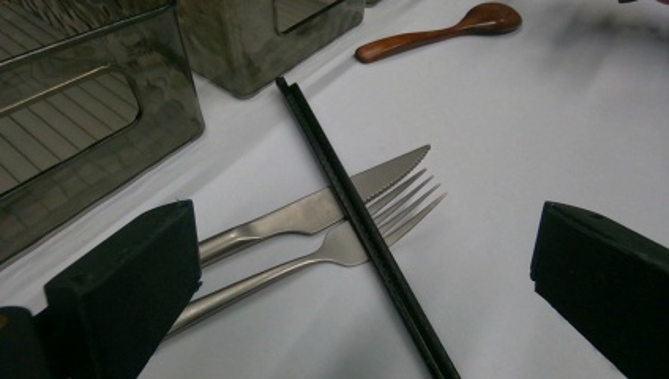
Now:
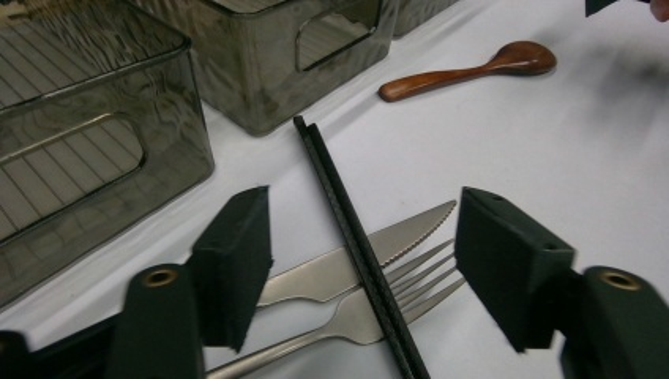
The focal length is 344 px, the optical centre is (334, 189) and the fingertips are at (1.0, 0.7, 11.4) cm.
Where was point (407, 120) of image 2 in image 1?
[383, 78]
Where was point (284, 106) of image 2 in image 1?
[266, 70]
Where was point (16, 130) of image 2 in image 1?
[16, 80]
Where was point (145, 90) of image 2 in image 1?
[137, 45]
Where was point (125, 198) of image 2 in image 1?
[122, 155]
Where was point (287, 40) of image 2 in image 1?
[265, 3]
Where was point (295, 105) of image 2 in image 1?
[276, 69]
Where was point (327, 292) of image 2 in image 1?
[315, 226]
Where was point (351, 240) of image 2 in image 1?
[335, 181]
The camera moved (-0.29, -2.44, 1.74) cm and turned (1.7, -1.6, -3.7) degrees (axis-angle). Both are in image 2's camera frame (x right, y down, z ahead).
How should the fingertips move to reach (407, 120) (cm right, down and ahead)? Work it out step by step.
In image 1: (383, 78)
Lens distortion: small
With the camera's turn undone = (383, 78) rotated by (-1.7, 1.6, 3.7) degrees = (399, 92)
Parallax in y = 92 - 120 = -28 px
Pixels from centre = 92 - 189 = -97 px
Depth = (focal length · move down - pixels from centre · move ahead) / parallax = (344 · (-2.44) - (-97) · 1.74) / (-28) = (-839.36 - (-168.78)) / (-28) = -670.58 / (-28) = 23.9 cm
Right of the camera = (x - centre x) · depth / focal length = (407 - 334) · 23.9 / 344 = 5.1 cm
Down from the camera = (y - centre y) · depth / focal length = (120 - 189) · 23.9 / 344 = -4.8 cm
Offset = (right, down, depth) - fingertips = (5.1, -4.8, 23.9) - (1.0, 0.7, 11.4) = (4.1, -5.5, 12.5) cm
Between the fingers? no
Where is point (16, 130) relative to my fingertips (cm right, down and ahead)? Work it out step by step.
In image 1: (16, 80)
Lens distortion: small
With the camera's turn undone = (16, 80) rotated by (-1.7, 1.6, 3.7) degrees = (43, 74)
Parallax in y = 74 - 130 = -56 px
Pixels from centre = 74 - 189 = -115 px
Depth = (focal length · move down - pixels from centre · move ahead) / parallax = (344 · (-2.44) - (-115) · 1.74) / (-56) = (-839.36 - (-200.1)) / (-56) = -639.26 / (-56) = 11.4 cm
Right of the camera ≈ -10.7 cm
Down from the camera ≈ -2.0 cm
Offset = (right, down, depth) - fingertips = (-10.7, -2.0, 11.4) - (1.0, 0.7, 11.4) = (-11.7, -2.7, 0.0) cm
Between the fingers? no
